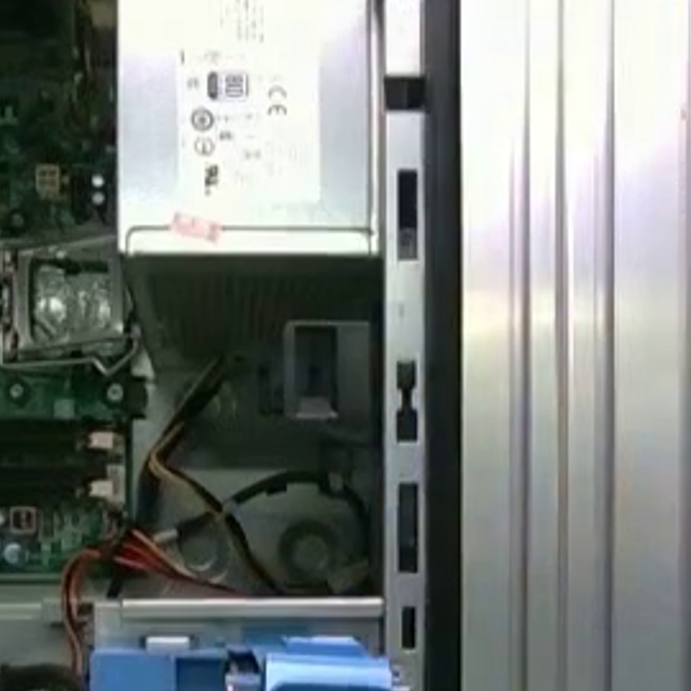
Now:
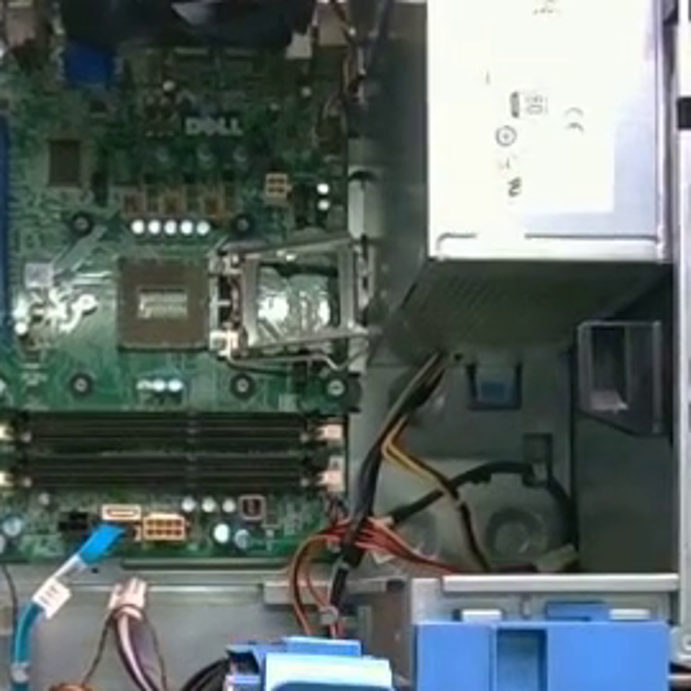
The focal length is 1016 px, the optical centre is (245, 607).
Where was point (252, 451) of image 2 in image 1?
[25, 460]
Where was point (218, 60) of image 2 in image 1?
out of view
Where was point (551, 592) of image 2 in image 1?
[245, 618]
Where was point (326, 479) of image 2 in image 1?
[96, 490]
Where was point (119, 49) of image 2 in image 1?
out of view
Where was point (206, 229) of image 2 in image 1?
out of view
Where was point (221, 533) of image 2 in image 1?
out of view
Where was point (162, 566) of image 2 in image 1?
out of view
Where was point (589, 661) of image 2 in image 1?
out of view
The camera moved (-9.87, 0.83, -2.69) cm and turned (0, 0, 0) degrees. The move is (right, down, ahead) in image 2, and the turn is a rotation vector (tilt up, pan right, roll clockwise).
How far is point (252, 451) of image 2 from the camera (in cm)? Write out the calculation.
In image 1: (25, 460)
Lens distortion: small
Corrected for the turn = (25, 460) rotated by (0, 0, 0) degrees = (25, 460)
Shift in x = 25 - 252 = -227 px
Pixels from centre = 25 - 245 = -220 px
Depth = (focal length · move right - pixels from centre · move ahead) / shift = (1016 · (-9.87) - (-220) · (-2.69)) / (-227) = (-10027.92 - 591.8) / (-227) = -10619.72 / (-227) = 46.8 cm
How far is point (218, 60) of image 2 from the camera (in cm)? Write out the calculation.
In image 1: out of view, so can't triangulate
Depth ≈ 46.6 cm
